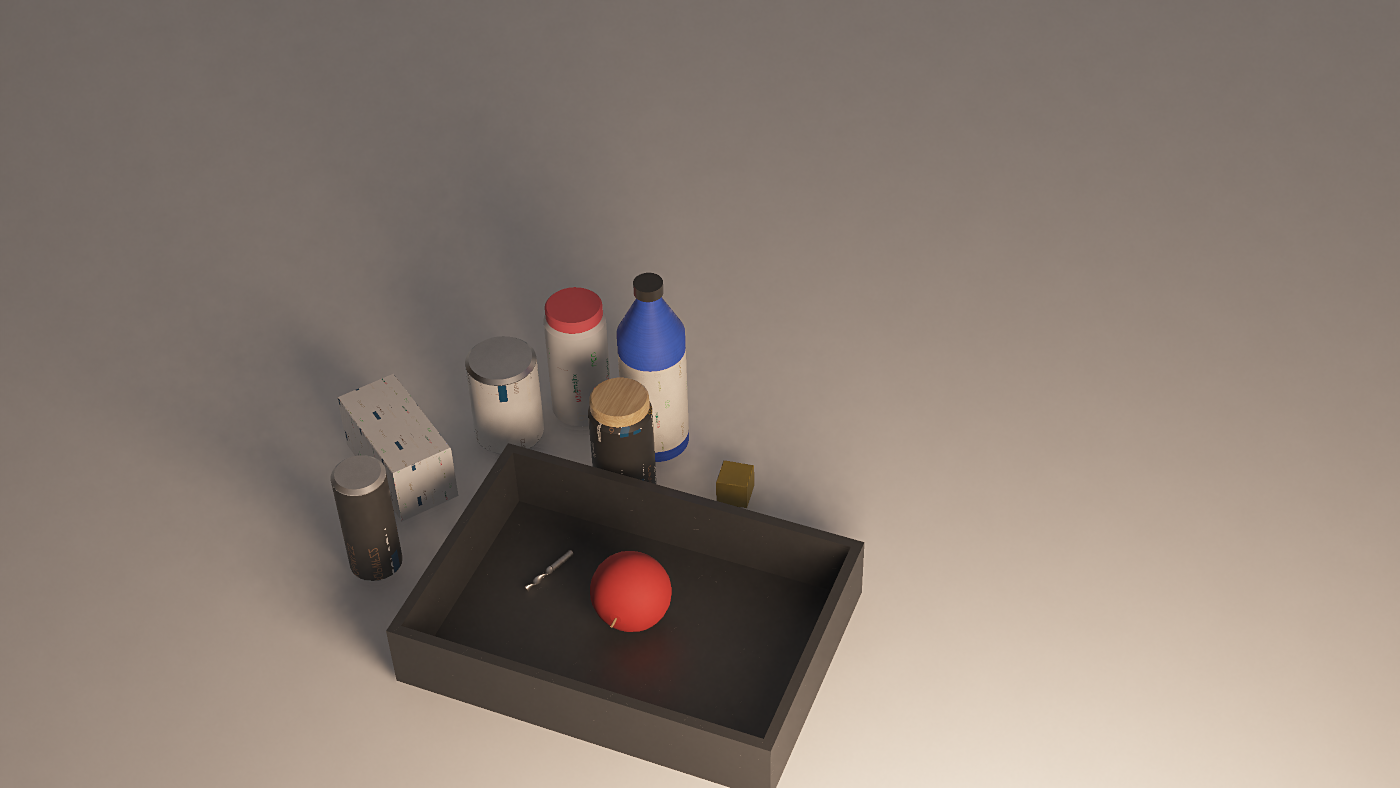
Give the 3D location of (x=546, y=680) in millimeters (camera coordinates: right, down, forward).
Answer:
(-139, 259, 1767)

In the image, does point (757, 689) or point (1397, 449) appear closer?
point (757, 689)

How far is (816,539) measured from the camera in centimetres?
188.5

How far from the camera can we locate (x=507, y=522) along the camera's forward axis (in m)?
2.003

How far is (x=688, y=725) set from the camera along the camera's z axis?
1.728 metres

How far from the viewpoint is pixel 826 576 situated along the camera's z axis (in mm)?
1917

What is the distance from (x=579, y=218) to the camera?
7.741 ft

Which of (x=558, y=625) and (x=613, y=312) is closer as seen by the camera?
(x=558, y=625)

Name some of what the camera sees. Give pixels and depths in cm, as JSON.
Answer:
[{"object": "cube", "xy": [735, 483], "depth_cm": 199.5}]

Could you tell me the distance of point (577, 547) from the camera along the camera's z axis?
6.485 ft

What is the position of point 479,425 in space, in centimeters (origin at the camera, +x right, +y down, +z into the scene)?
(-23.2, 3.3, 205.8)

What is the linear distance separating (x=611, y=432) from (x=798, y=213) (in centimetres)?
53.7

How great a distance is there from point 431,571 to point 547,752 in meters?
0.208

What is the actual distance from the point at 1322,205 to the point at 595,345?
36.61 inches

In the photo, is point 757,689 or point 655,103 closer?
point 757,689

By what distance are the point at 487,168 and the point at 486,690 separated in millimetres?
835

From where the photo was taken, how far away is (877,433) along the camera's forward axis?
208.7 cm

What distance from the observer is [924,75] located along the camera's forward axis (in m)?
2.556
